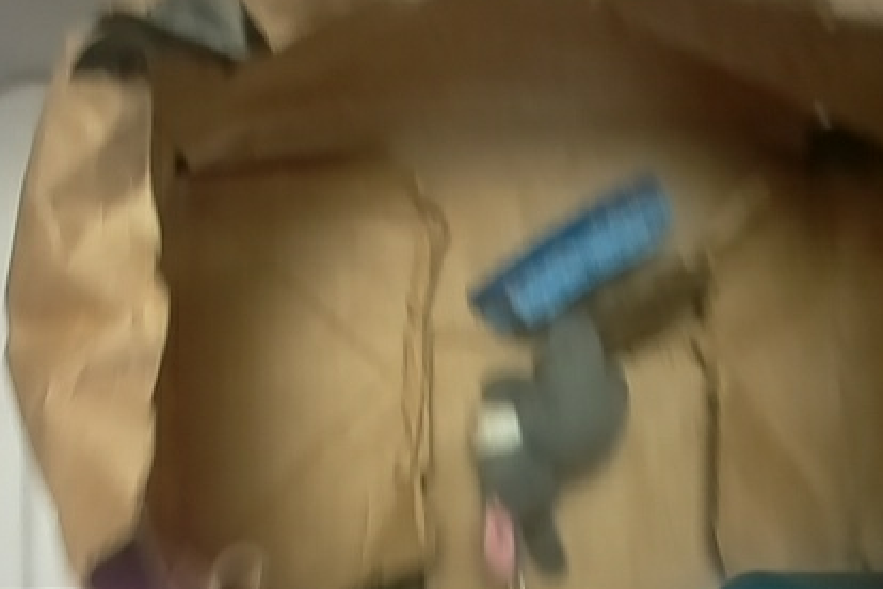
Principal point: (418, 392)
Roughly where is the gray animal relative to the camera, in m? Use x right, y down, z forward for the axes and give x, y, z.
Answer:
0.043, 0.012, 0.220
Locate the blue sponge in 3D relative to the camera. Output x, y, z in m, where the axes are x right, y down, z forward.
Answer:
0.051, -0.045, 0.233
